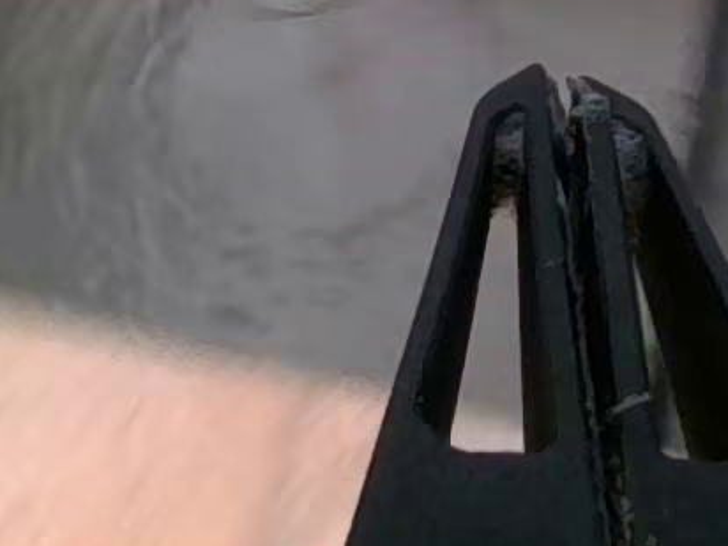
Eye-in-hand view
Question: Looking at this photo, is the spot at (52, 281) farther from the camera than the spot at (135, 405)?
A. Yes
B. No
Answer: A.

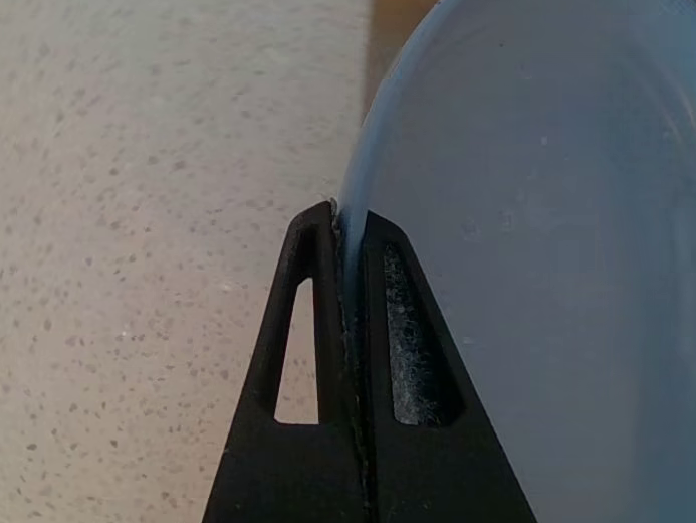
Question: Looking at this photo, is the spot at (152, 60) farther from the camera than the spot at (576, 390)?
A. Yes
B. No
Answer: A.

